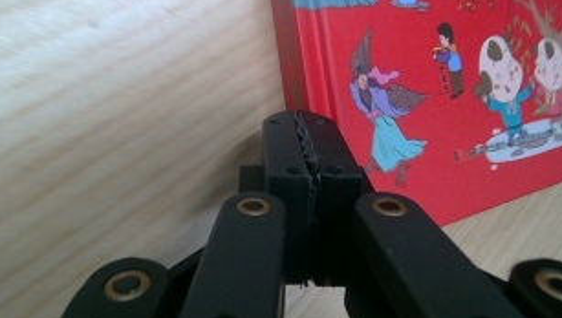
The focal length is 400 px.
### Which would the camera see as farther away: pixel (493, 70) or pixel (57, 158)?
pixel (493, 70)

